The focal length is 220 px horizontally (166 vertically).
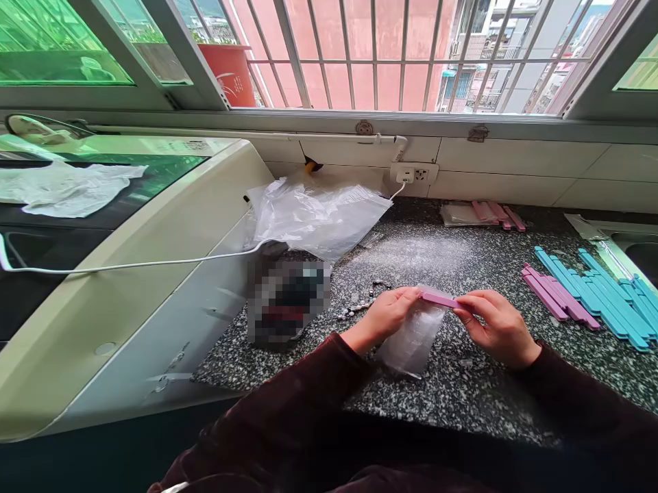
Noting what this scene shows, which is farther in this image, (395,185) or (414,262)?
(395,185)

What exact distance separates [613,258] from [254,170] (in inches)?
30.48

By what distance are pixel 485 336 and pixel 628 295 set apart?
1.058 feet

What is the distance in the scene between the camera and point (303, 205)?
18.28 inches

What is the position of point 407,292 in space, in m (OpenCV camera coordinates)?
(0.104, 0.082, 0.272)

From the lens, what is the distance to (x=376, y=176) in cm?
53.2

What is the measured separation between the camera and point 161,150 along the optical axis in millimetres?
450

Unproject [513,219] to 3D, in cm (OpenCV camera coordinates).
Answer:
(43.4, -8.7, 42.9)

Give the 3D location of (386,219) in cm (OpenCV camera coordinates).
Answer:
(14.7, -9.0, 53.0)

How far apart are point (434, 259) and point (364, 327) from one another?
0.241 metres

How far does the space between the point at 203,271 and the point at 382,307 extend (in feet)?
0.976

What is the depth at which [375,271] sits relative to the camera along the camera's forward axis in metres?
0.413

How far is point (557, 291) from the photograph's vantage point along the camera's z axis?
293 millimetres

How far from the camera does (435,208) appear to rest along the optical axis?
1.732 ft

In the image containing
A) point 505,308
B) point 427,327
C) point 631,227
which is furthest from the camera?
point 631,227

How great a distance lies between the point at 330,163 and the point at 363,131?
14.6cm

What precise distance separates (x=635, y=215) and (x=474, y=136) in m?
0.518

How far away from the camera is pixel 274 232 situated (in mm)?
463

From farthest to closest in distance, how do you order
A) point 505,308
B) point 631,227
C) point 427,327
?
1. point 631,227
2. point 427,327
3. point 505,308

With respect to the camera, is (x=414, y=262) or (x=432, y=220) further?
(x=432, y=220)

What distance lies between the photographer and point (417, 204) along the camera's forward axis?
55.4 cm

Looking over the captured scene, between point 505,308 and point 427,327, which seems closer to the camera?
point 505,308

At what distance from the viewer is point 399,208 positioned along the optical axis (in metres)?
0.554
